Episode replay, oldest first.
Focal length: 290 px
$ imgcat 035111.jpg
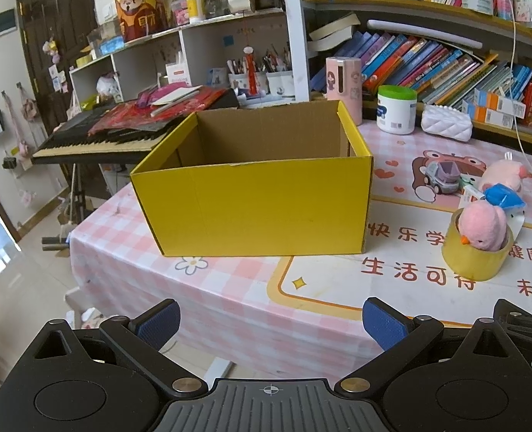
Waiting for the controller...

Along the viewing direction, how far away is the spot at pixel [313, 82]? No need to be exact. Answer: 760 mm
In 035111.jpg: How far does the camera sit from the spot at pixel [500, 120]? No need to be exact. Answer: 521 mm
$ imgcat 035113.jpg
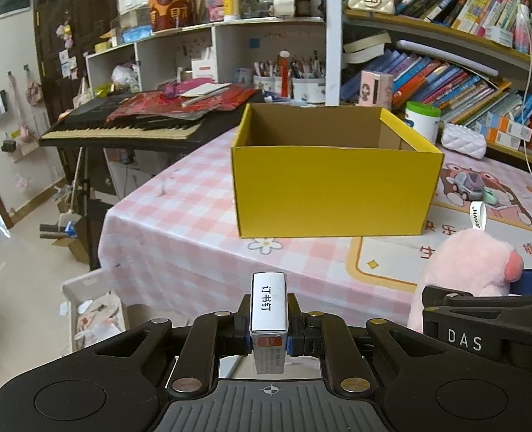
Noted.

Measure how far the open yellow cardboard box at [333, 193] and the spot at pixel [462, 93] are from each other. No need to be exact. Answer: 672 mm
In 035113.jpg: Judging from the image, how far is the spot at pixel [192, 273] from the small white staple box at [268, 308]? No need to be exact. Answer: 293 mm
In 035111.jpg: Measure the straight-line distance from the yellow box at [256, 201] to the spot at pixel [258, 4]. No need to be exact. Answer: 712 mm
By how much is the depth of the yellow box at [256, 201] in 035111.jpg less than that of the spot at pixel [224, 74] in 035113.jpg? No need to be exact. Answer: 645 mm
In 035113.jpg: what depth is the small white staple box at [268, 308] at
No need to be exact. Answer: 107 mm
